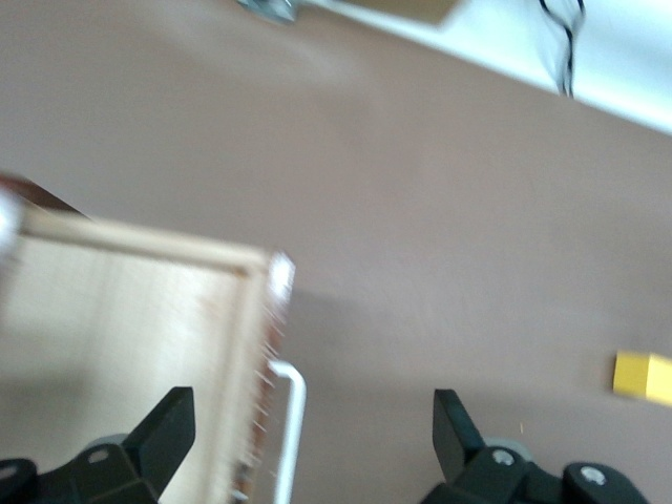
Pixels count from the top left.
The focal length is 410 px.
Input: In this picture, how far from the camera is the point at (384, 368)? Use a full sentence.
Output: In camera coordinates, the point at (384, 368) has a depth of 48.3 cm.
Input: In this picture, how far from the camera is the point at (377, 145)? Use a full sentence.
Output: In camera coordinates, the point at (377, 145) has a depth of 51.6 cm.
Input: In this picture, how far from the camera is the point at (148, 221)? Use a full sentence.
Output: In camera coordinates, the point at (148, 221) has a depth of 43.3 cm.
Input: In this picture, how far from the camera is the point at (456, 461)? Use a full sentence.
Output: In camera coordinates, the point at (456, 461) has a depth of 12.0 cm.
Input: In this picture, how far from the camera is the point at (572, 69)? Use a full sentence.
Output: In camera coordinates, the point at (572, 69) has a depth of 61.3 cm.
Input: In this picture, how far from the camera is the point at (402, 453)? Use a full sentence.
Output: In camera coordinates, the point at (402, 453) has a depth of 47.5 cm.
